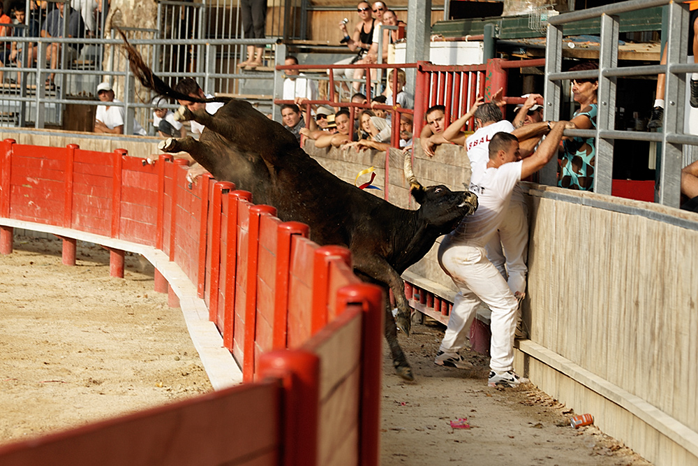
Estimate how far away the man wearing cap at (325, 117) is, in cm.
2375.0
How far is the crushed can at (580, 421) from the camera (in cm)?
1026.6
